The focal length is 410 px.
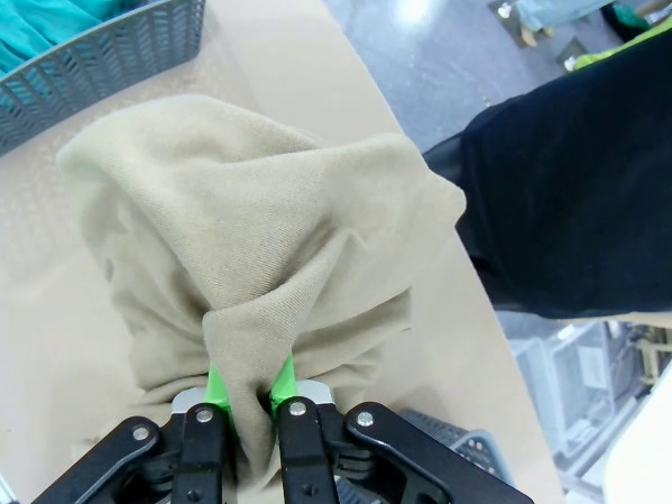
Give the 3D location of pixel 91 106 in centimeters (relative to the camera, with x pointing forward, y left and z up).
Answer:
(35.3, 25.6, 15.4)

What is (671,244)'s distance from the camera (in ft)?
0.948

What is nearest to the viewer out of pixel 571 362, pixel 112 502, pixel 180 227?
pixel 112 502

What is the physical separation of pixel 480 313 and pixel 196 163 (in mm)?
408

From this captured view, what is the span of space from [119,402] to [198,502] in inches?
13.24

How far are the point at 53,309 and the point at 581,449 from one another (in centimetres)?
212.0

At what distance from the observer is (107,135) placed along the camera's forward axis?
10.9cm

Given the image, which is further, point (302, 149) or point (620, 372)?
point (620, 372)

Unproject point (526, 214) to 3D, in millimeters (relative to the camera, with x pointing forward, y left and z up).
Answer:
(448, -228, 45)

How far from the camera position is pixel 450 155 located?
564mm

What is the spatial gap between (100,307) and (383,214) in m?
0.324

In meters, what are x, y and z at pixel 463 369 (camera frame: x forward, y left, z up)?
(0.436, -0.146, -0.134)

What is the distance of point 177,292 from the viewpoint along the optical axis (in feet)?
0.399

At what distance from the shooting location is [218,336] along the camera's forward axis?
102mm

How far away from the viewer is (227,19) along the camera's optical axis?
1.317ft

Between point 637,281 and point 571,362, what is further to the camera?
point 571,362

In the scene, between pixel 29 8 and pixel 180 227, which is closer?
pixel 180 227

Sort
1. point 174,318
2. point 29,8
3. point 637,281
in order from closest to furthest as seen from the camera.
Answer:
point 174,318
point 29,8
point 637,281

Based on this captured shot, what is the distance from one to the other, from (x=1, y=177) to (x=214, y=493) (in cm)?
43.1

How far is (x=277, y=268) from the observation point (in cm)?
10.9

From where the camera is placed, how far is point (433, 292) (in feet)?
1.424

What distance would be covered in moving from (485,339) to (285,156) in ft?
1.332

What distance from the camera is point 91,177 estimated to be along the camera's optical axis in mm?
120
